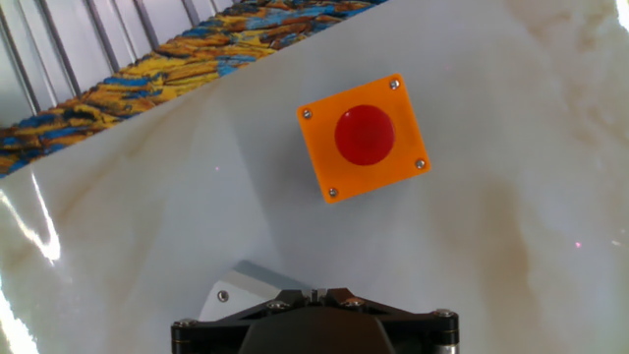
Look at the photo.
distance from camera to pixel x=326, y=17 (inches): 15
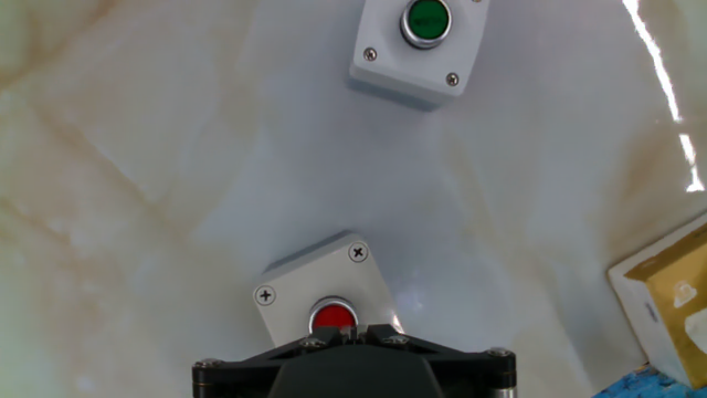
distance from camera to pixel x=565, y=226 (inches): 16
